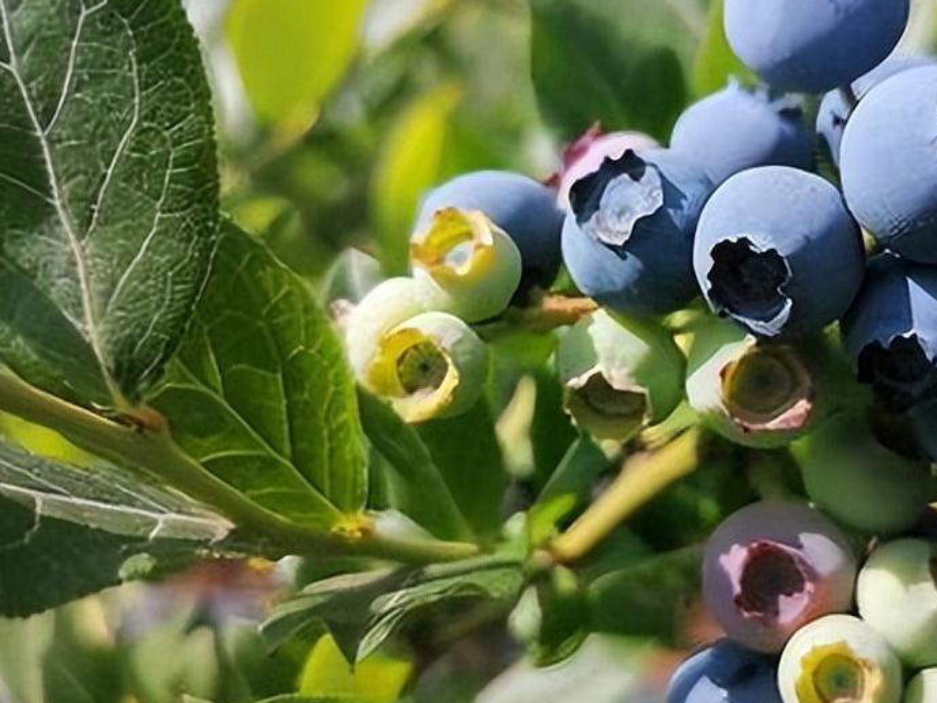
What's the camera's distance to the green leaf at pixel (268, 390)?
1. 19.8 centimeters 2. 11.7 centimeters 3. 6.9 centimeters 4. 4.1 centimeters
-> 1
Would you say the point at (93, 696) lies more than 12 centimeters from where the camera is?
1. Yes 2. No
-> 1
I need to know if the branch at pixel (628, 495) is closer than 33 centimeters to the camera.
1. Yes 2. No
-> 1
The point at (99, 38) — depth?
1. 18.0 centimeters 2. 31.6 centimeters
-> 1
